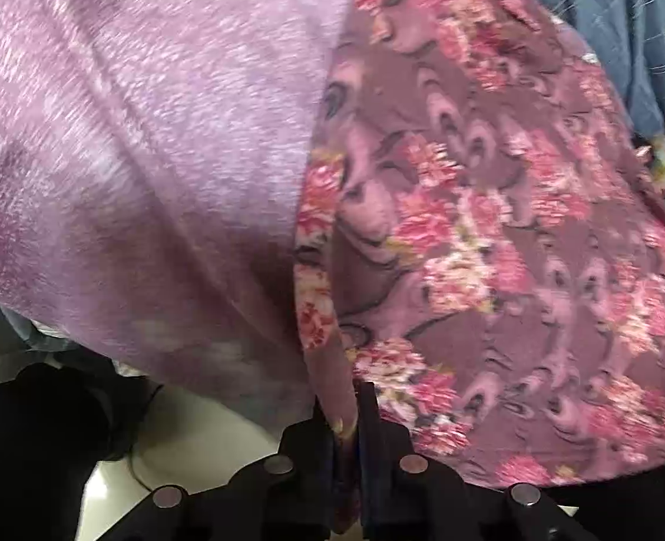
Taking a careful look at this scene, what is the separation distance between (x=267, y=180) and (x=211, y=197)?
15 millimetres

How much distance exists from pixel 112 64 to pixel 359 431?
0.114 meters

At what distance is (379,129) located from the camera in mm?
104

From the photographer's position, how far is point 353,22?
10.4cm

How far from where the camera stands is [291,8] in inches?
3.81

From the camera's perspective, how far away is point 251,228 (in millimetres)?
90

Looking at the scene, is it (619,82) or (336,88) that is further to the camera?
(619,82)

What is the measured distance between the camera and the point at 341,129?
97 millimetres

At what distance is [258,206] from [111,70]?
0.055m

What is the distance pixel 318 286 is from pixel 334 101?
53 mm

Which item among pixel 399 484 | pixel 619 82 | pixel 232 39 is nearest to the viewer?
pixel 399 484

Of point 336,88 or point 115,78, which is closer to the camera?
point 115,78

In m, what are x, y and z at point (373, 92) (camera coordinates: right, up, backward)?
(0.012, 0.056, -0.104)

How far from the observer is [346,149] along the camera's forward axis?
9.7 cm

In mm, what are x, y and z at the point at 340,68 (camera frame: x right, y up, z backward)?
(2, 62, -99)

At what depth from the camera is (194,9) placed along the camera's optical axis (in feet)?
0.266

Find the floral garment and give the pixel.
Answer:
(510, 243)

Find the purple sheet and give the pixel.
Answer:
(97, 137)

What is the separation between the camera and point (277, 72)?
0.092 meters
